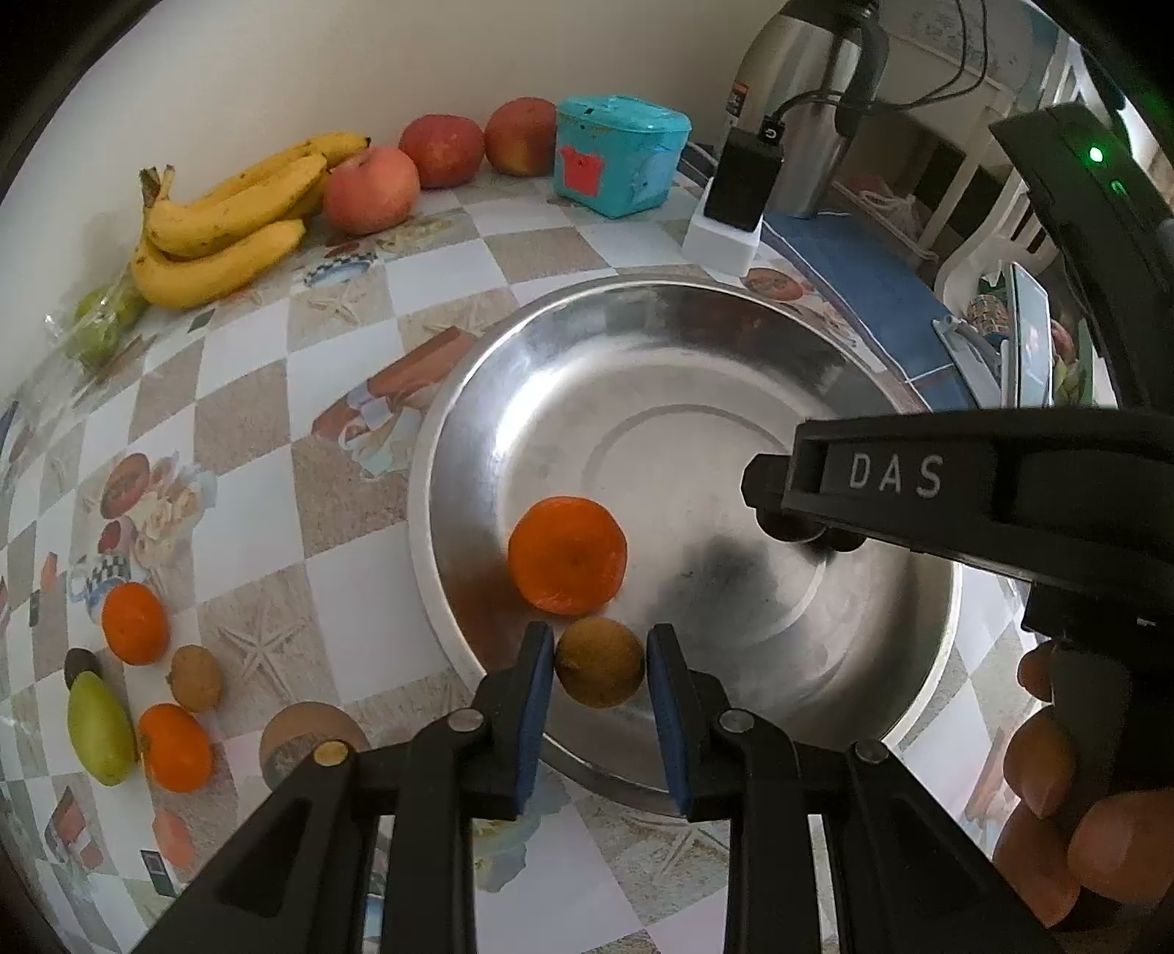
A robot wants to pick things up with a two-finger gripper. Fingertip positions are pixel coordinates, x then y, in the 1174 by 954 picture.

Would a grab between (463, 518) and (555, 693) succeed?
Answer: No

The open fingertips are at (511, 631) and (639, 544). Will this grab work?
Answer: Yes

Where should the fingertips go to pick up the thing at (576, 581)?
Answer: [[484, 551], [648, 585]]

